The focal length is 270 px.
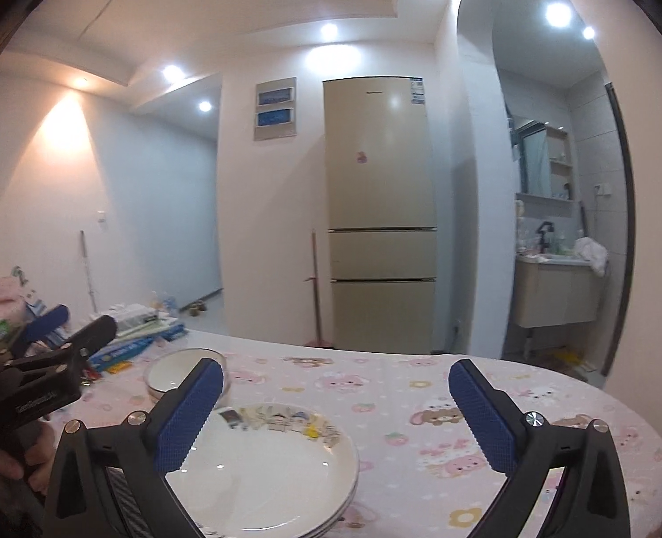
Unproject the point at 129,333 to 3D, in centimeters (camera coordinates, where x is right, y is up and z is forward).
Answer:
(-48.2, -14.6, 50.5)

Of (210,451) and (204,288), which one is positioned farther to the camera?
(204,288)

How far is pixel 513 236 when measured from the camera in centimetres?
123.2

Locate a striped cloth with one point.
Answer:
[125,492]

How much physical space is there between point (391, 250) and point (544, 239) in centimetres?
130.1

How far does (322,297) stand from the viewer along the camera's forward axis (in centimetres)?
166.2

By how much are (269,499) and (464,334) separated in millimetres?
1519

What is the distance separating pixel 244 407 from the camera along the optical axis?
0.296 m

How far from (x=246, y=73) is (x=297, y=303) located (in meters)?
1.899

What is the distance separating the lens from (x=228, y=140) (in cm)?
181.0

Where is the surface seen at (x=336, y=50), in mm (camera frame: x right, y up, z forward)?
(33, 1677, 1583)

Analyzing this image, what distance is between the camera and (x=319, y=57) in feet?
5.292

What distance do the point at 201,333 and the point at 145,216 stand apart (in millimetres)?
2541

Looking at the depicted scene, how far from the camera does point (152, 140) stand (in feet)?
7.757

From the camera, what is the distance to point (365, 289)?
1324 mm

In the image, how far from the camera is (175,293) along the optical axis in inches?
114.52

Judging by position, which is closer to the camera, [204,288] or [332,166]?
[332,166]

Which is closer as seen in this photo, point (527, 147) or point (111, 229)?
point (527, 147)
